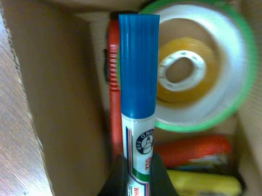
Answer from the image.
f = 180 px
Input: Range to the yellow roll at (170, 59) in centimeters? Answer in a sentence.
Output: Looking through the camera, the yellow roll at (170, 59) is about 15.1 centimetres away.
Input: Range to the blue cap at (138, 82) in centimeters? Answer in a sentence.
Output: Looking through the camera, the blue cap at (138, 82) is about 6.7 centimetres away.
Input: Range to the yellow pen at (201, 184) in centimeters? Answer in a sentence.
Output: Looking through the camera, the yellow pen at (201, 184) is about 16.1 centimetres away.
